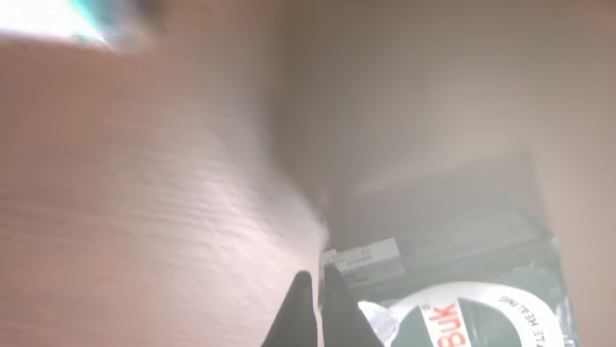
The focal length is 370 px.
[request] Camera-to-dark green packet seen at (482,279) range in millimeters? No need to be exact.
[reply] 89
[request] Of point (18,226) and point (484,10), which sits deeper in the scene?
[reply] point (18,226)
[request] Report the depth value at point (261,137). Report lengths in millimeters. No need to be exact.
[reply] 106
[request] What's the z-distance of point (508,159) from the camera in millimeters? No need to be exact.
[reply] 105
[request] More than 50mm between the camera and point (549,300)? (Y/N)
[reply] Y.
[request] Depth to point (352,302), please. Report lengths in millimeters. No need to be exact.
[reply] 75
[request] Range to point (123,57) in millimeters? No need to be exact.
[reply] 99
